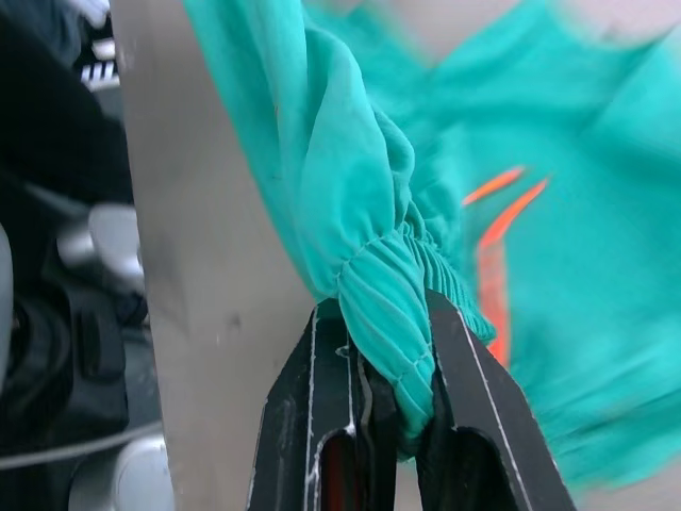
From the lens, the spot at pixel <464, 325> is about 72 millimeters away.
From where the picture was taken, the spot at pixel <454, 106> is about 209 millimeters away.
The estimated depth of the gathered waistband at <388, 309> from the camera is 66 millimeters.
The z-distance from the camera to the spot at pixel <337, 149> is 82 millimeters.
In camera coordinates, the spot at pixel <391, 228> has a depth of 78 millimeters.
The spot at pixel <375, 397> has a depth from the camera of 62 millimeters.
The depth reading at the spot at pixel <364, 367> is 66 millimeters.
